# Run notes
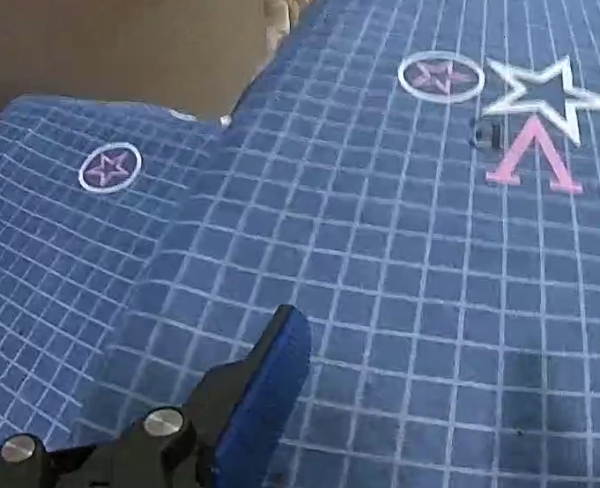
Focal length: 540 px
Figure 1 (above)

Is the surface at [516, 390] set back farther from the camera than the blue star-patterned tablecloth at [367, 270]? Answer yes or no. No.
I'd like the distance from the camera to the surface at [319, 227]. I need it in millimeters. 183
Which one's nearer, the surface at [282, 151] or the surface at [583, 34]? surface at [282, 151]
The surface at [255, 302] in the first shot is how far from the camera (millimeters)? 167
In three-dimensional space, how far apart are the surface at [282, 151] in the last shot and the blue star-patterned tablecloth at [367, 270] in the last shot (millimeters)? 66
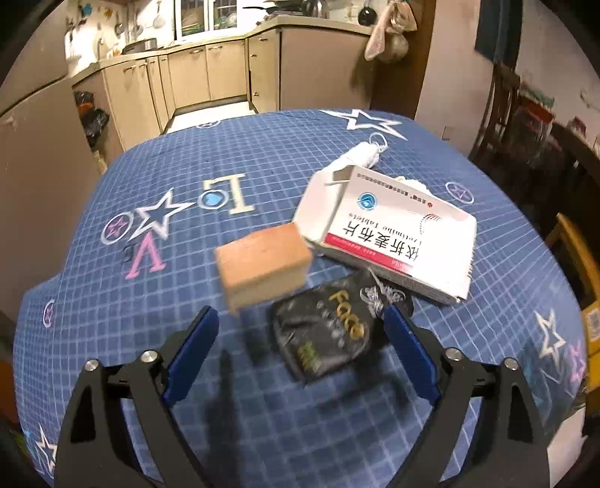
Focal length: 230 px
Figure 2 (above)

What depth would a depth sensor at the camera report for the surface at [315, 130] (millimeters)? 302
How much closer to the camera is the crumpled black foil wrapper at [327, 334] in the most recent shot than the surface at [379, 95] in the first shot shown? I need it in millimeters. 120
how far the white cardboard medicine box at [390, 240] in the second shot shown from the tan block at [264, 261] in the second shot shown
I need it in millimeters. 81
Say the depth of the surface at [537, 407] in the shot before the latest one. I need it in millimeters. 133
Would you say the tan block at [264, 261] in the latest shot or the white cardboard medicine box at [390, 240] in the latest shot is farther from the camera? white cardboard medicine box
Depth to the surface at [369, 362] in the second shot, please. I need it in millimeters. 115
